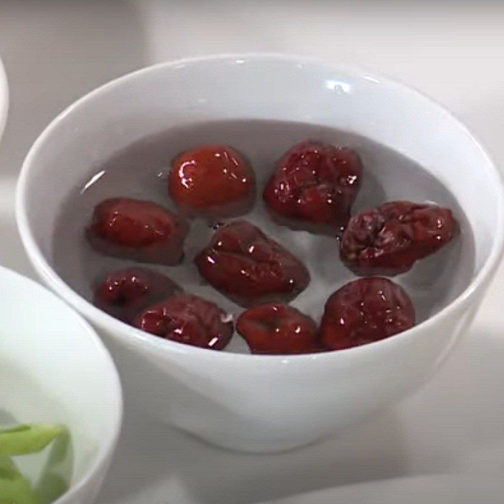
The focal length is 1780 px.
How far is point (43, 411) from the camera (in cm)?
40.5
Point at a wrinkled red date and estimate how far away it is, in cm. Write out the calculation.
Pixel: (394, 236)
Edges: (340, 254), (453, 218)
Apparent span = √((453 - 340)² + (254 - 218)²) = 119 px
Physical span ≈ 2.8 cm
Depth = focal length · physical span / apparent span = 1780 · 2.8 / 119 = 41.9 cm
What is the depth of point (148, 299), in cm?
40.5
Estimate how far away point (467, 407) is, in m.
0.437
